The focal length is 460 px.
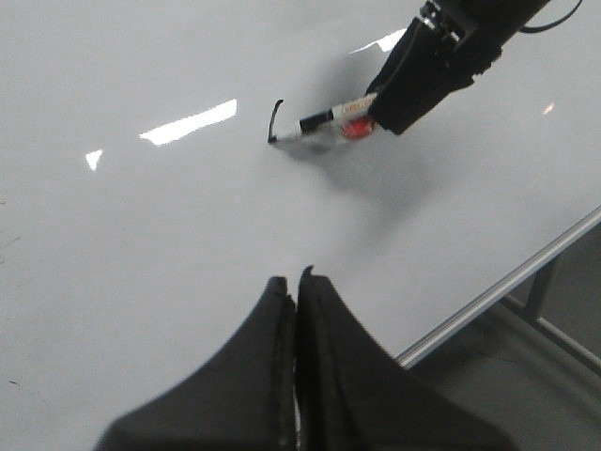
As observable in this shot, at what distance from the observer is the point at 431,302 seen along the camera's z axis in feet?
1.52

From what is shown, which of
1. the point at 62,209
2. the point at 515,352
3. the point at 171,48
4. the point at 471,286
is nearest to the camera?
the point at 62,209

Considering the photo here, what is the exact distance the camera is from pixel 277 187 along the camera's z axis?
38.7cm

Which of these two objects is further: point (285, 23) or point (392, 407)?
point (285, 23)

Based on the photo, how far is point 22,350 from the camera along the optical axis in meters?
0.30

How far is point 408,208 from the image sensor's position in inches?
17.58

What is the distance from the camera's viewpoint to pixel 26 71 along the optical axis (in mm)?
303

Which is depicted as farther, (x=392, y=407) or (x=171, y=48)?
(x=171, y=48)

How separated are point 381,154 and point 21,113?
0.947 ft

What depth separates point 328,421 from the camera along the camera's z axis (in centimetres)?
6.6

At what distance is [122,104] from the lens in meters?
0.33

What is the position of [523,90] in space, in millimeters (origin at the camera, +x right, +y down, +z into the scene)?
(241, -124, 504)

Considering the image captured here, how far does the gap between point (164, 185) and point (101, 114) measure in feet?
0.21

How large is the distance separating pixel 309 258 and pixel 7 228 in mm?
224

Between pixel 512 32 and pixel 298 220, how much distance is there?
21.0 cm

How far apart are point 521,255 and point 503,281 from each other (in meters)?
0.04

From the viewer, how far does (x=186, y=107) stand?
35.1cm

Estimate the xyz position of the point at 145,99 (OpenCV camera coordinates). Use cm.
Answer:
(-11.4, -7.7, 33.7)

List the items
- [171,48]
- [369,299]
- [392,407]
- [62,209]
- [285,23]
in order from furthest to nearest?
[369,299] → [285,23] → [171,48] → [62,209] → [392,407]

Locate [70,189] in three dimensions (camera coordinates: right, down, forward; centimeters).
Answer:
(-15.7, -1.0, 31.6)

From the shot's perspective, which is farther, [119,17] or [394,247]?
[394,247]

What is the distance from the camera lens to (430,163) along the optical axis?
0.46 metres

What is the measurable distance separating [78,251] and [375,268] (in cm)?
25.1
